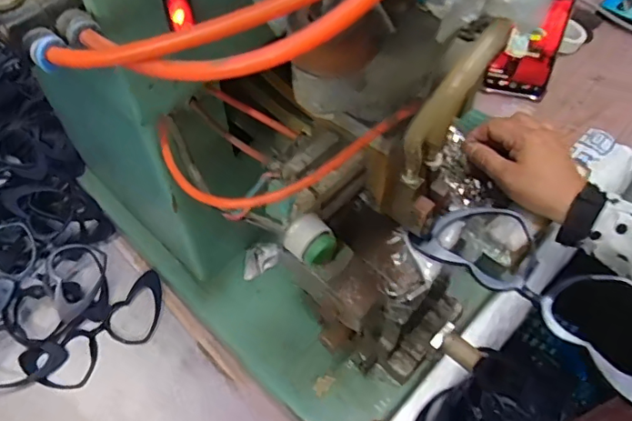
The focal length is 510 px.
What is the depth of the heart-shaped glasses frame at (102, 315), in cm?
50.2
